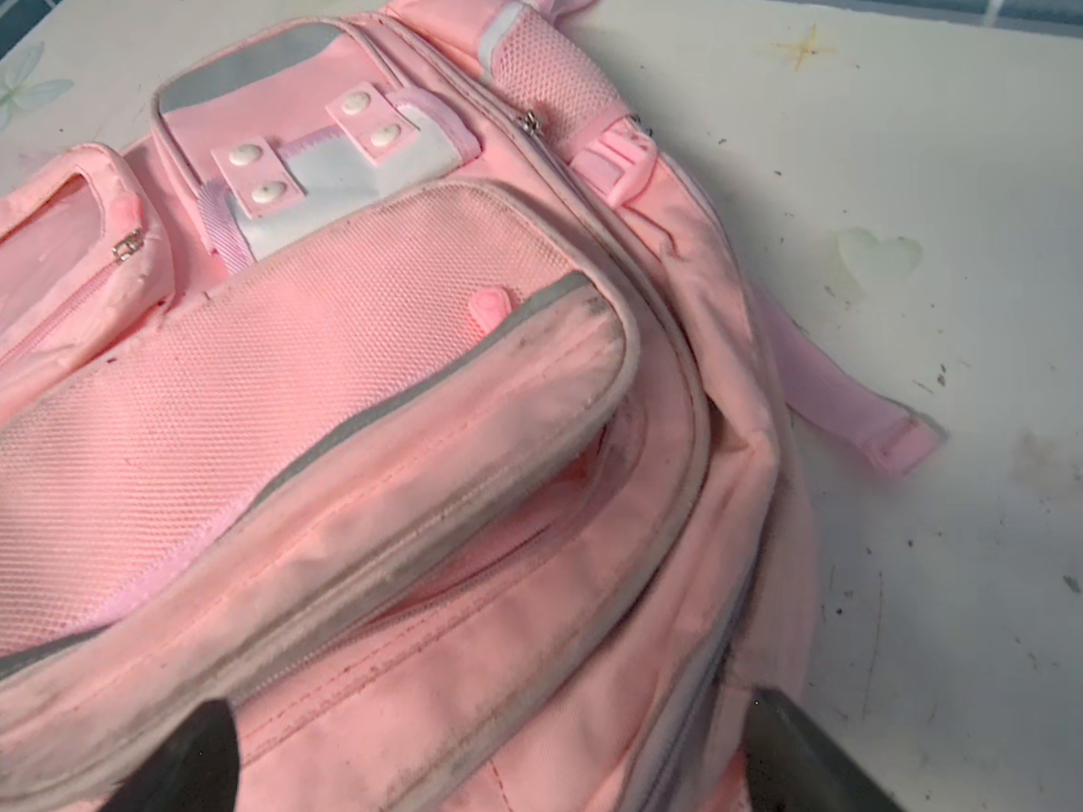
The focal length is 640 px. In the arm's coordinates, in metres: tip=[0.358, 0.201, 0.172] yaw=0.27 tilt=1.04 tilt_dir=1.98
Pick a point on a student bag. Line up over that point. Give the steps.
Student bag: pixel (342, 409)
Spot straight below the gripper: (545, 752)
Offset right in the image ≈ -0.056 m
Offset up in the image ≈ 0.087 m
Image right, in the arm's axes = (cos(yaw), sin(yaw)) = (cos(0.27), sin(0.27)) = (0.964, 0.267)
Image up, in the arm's axes = (-sin(yaw), cos(yaw)) = (-0.267, 0.964)
Move = offset right * image right + offset up * image up = -0.056 * (0.964, 0.267) + 0.087 * (-0.267, 0.964) = (-0.077, 0.069) m
New position = tip + move = (0.358, 0.201) + (-0.077, 0.069) = (0.281, 0.270) m
Length of the move = sqrt((-0.077)^2 + 0.069^2) = 0.103 m
Lined up before moving (within 0.02 m)? 0.103 >= 0.02, so no
